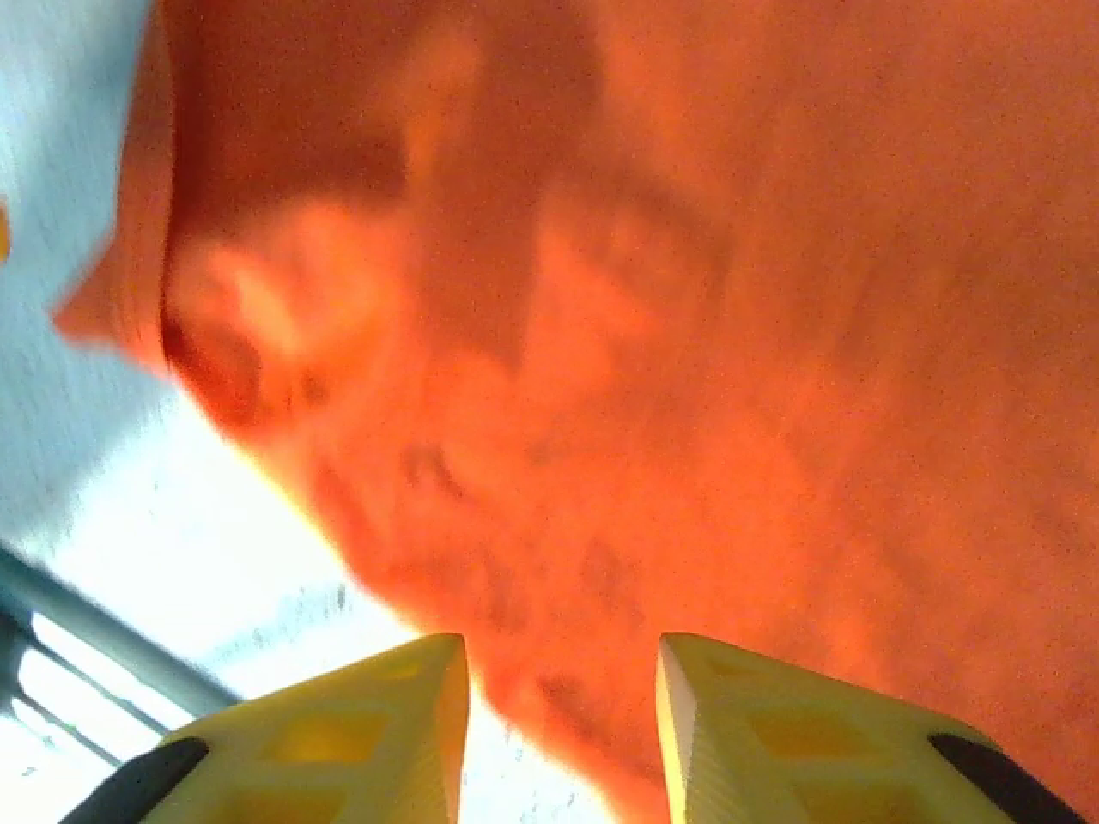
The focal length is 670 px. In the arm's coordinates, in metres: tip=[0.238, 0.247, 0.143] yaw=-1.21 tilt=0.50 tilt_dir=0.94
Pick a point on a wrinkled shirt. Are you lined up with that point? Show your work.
Wrinkled shirt: pixel (771, 260)
Spot straight below the gripper: (673, 513)
Gap right in the image ≈ 0.029 m
Gap up in the image ≈ 0.077 m
Image right, in the arm's axes = (cos(yaw), sin(yaw)) = (cos(-1.21), sin(-1.21)) = (0.353, -0.936)
Image up, in the arm's axes = (-sin(yaw), cos(yaw)) = (0.936, 0.353)
Move = gap right × image right + gap up × image up = 0.029 × (0.353, -0.936) + 0.077 × (0.936, 0.353) = (0.082, 0.000) m
Goal = tip + move = (0.238, 0.247) + (0.082, 0.000) = (0.320, 0.247) m
Length of the move = √(0.082² + 0.000²) = 0.082 m
Lined up (within 0.02 m)? 0.082 ≥ 0.02, so no
